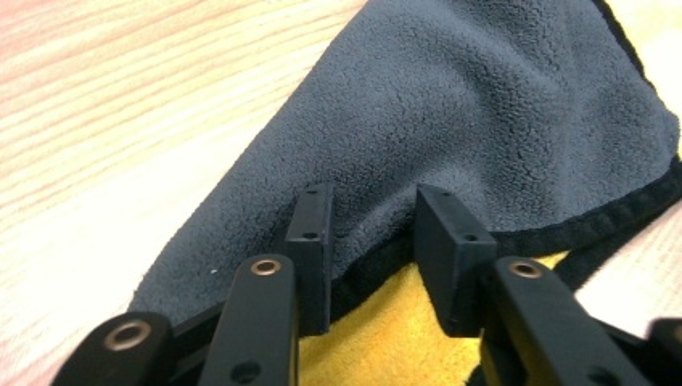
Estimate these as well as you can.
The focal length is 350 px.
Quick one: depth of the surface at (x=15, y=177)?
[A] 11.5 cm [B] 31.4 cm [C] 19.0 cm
A

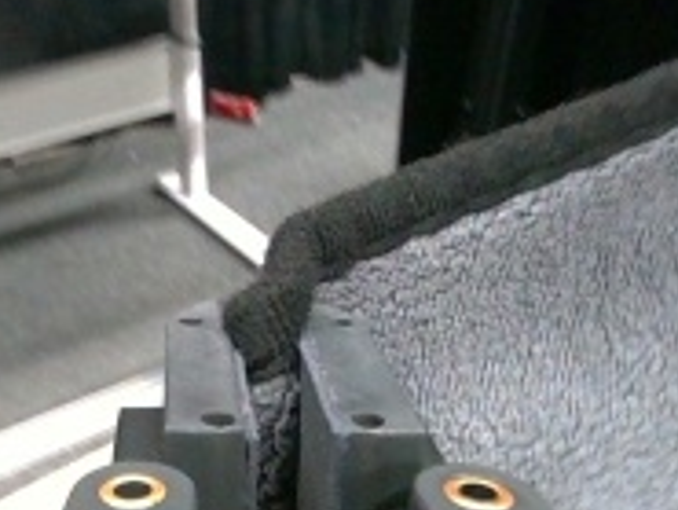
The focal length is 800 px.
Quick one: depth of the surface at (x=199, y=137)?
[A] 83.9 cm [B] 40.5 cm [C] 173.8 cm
C

